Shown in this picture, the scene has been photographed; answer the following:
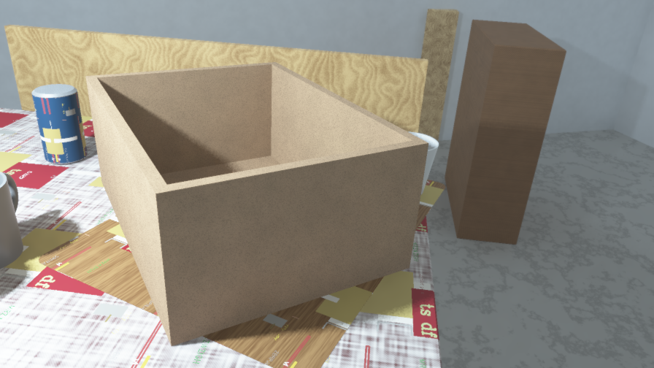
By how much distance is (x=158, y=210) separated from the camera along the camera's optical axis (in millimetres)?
440

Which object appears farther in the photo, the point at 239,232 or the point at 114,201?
the point at 114,201

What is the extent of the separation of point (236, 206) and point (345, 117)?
265 millimetres

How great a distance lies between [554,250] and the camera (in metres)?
2.438

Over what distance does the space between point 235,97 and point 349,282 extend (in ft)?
1.323

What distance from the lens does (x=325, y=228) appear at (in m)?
0.547

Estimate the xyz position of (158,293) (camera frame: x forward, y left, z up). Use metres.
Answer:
(0.519, 0.171, -0.110)

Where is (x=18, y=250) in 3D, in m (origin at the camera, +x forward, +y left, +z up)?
(0.623, 0.375, -0.081)

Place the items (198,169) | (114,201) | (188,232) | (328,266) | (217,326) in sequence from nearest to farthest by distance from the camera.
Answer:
(188,232) < (217,326) < (328,266) < (114,201) < (198,169)

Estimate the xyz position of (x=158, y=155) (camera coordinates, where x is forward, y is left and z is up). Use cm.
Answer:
(82.7, 27.2, 4.5)

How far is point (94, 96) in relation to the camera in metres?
0.687

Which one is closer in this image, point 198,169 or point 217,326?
point 217,326

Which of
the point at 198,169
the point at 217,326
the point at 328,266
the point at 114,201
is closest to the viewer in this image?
the point at 217,326

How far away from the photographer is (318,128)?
762mm

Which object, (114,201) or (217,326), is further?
(114,201)

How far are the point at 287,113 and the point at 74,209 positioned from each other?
1.151 feet

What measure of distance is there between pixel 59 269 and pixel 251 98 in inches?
15.98

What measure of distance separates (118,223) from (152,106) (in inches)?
7.66

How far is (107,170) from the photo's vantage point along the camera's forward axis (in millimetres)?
710

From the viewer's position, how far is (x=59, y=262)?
61.8 cm

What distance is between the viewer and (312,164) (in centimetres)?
50.3

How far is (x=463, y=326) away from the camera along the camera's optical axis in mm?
1928

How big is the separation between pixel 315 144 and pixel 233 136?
177 millimetres
